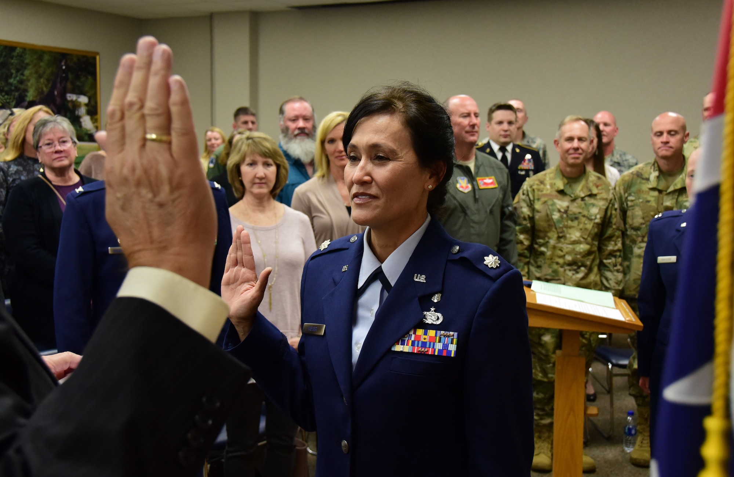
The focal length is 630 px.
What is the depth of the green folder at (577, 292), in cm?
288.3
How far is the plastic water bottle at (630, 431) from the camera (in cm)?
396.2
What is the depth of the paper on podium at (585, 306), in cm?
262.3
